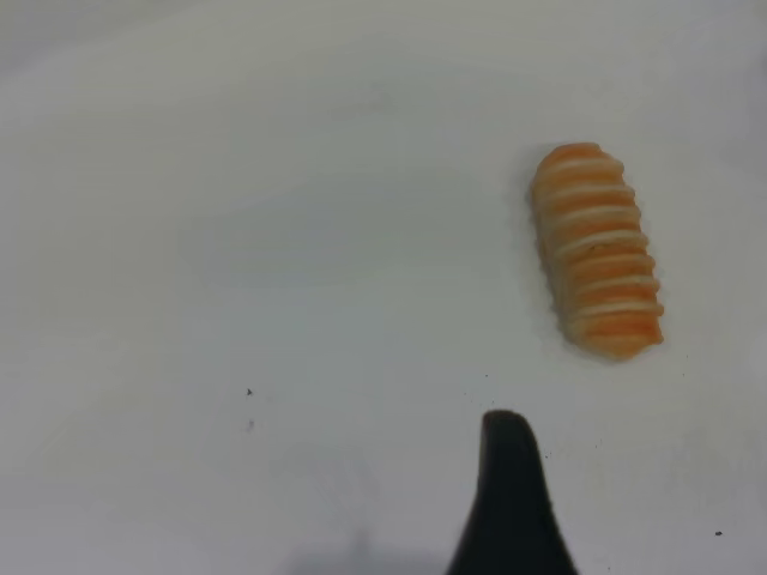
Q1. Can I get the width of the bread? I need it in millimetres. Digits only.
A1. 67

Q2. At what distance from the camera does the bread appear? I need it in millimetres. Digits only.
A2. 453

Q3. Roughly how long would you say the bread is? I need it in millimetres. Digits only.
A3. 148

